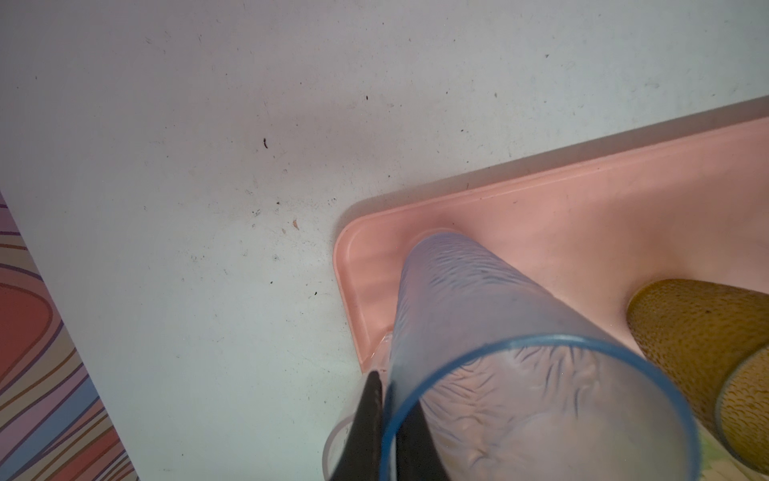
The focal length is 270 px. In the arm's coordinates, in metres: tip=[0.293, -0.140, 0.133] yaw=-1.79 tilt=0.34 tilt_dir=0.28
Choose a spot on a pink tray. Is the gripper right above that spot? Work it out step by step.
Pink tray: pixel (602, 226)
Where the gripper would land: (410, 277)
Offset right in the image ≈ 0.130 m
Offset up in the image ≈ 0.042 m
Image right, in the arm's axes = (cos(yaw), sin(yaw)) = (cos(-1.79), sin(-1.79)) = (-0.217, -0.976)
Image up, in the arm's axes = (-sin(yaw), cos(yaw)) = (0.976, -0.217)
Move = offset right * image right + offset up * image up = 0.130 * (-0.217, -0.976) + 0.042 * (0.976, -0.217) = (0.013, -0.136) m
Goal = tip + move = (0.293, -0.140) + (0.013, -0.136) = (0.306, -0.276) m
Distance to move = sqrt(0.013^2 + (-0.136)^2) = 0.137 m
Lined up (within 0.02 m)? 0.137 >= 0.02, so no
